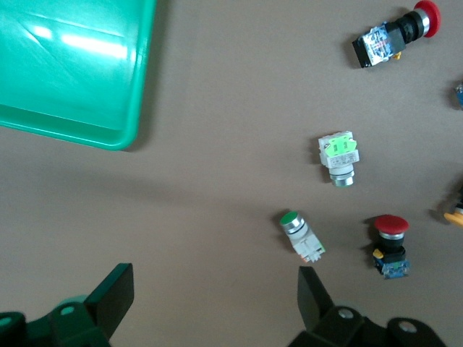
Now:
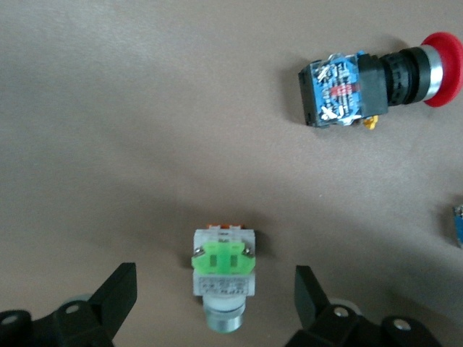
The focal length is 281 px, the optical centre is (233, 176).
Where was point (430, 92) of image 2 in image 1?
[425, 31]
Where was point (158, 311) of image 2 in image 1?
[304, 193]
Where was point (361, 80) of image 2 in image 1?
[389, 36]
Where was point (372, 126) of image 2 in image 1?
[398, 57]
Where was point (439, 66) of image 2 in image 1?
[426, 17]
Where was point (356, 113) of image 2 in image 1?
[390, 53]
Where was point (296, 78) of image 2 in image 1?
[351, 45]
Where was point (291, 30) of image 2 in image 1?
[343, 20]
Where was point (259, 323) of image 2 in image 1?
[360, 185]
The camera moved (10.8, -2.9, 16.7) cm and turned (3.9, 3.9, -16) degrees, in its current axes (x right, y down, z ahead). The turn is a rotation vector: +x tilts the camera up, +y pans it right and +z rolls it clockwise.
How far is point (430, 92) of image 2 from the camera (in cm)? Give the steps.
In image 1: (425, 31)
Lens distortion: small
With the camera's turn undone = (425, 31) rotated by (-3.9, -3.9, 16) degrees = (421, 111)
Parallax in y = 111 - 92 = 19 px
Pixels from centre = 111 - 176 = -65 px
Depth = (focal length * move down - pixels from centre * move ahead) / parallax = (281 * (-2.9) - (-65) * 16.7) / 19 = (-814.9 - (-1085.5)) / 19 = 270.6 / 19 = 14.2 cm
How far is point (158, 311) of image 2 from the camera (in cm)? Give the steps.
In image 1: (304, 193)
Lens distortion: small
With the camera's turn undone = (304, 193) rotated by (-3.9, -3.9, 16) degrees = (275, 228)
Parallax in x = 275 - 158 = 117 px
Pixels from centre = 275 - 233 = 42 px
Depth = (focal length * move right - pixels from centre * move ahead) / parallax = (281 * 10.8 - 42 * 16.7) / 117 = (3034.8 - 701.4) / 117 = 2333.4 / 117 = 19.9 cm
